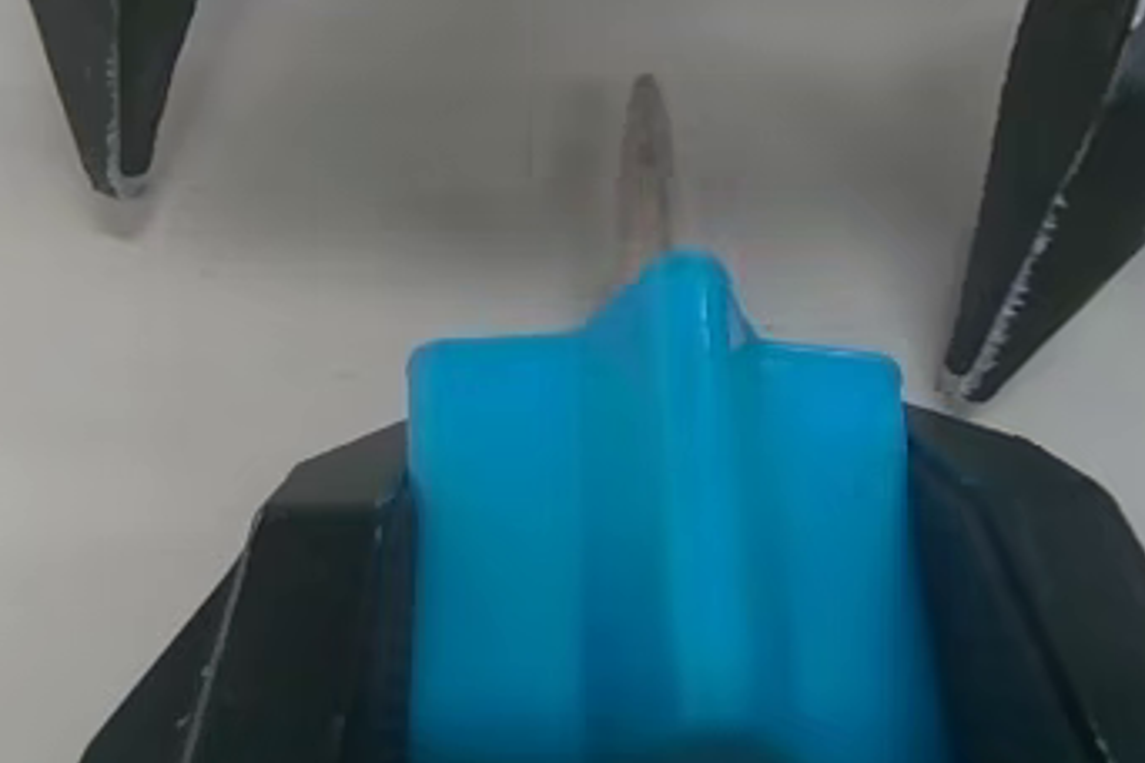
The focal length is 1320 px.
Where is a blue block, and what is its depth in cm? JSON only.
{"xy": [671, 620], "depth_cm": 6.9}
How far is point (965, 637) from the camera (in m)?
0.072
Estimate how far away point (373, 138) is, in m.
0.118
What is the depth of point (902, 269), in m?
0.112
